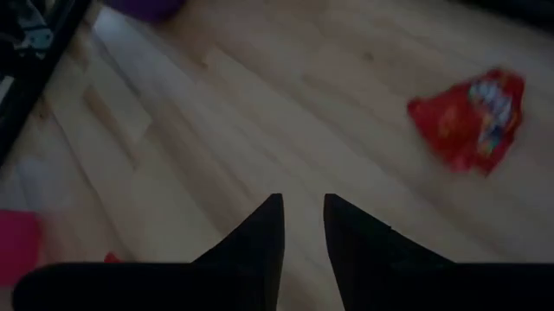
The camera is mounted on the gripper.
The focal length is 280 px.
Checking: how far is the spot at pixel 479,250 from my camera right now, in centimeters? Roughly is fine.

That's 18 cm.

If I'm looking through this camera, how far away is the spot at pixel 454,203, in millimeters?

The camera is 187 mm from the spot at pixel 454,203.

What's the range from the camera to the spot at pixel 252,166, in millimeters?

That's 270 mm.

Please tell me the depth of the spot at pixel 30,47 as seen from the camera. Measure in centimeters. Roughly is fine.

49 cm.

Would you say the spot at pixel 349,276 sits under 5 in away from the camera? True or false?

true

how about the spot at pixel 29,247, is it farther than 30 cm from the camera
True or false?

true

